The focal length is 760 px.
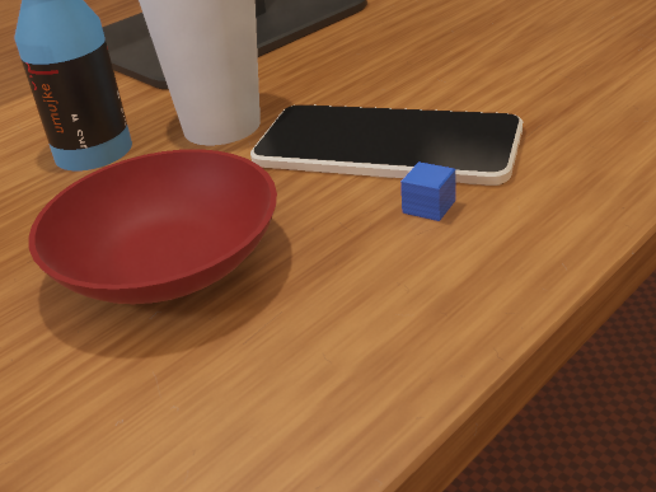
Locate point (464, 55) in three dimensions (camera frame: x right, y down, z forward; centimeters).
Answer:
(9.7, -13.6, 54.9)

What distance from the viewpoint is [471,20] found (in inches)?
23.73

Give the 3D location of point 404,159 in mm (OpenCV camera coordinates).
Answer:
(42, -47, 420)

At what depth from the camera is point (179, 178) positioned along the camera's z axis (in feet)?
1.335

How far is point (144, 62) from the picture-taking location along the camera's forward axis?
1.895ft

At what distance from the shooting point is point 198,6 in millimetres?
414

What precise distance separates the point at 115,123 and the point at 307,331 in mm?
214

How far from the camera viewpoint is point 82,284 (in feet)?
1.035

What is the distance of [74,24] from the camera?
420 millimetres

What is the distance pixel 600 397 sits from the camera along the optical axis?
1195 millimetres

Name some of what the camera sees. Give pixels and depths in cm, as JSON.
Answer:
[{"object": "cube", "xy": [429, 191], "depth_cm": 37.5}, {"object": "bowl", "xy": [154, 225], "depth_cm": 39.7}]

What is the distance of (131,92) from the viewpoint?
558 mm
